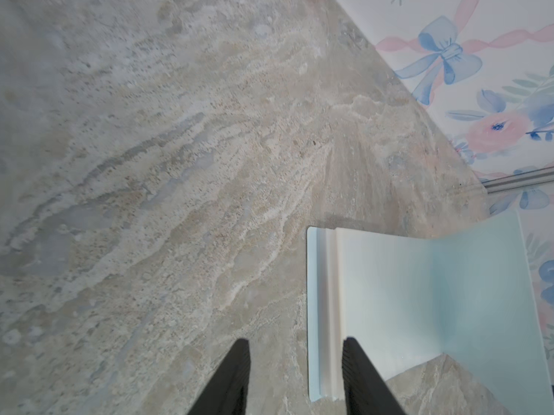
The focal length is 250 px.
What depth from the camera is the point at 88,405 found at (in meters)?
0.14

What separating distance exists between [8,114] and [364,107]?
342 millimetres

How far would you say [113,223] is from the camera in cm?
15.5

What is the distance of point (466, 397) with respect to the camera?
402 millimetres

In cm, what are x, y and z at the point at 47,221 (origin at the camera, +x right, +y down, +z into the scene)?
(-11.8, 0.7, 14.0)

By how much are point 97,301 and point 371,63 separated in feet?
1.40

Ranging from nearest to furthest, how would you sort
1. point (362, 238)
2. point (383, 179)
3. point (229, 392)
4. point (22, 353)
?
point (229, 392) < point (22, 353) < point (362, 238) < point (383, 179)

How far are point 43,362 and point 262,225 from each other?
0.14 m

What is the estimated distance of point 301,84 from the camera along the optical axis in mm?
272

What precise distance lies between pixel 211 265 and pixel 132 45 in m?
0.15

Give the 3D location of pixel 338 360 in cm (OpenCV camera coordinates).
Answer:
(6.1, 14.1, 24.1)

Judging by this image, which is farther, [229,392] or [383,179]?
[383,179]

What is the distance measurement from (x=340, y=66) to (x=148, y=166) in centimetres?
27.1

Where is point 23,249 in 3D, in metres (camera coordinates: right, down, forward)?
(-0.124, 0.019, 0.133)

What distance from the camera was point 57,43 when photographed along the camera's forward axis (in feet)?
0.51

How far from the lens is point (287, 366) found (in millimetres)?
208

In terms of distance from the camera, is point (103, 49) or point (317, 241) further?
point (317, 241)

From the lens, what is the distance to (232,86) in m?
0.22

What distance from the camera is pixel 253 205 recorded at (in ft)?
0.70

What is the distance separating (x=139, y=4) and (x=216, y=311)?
21.1 centimetres

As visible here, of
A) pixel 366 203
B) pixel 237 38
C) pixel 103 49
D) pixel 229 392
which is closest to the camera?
pixel 229 392

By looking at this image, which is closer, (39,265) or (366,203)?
(39,265)

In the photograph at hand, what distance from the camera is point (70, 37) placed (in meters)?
0.16
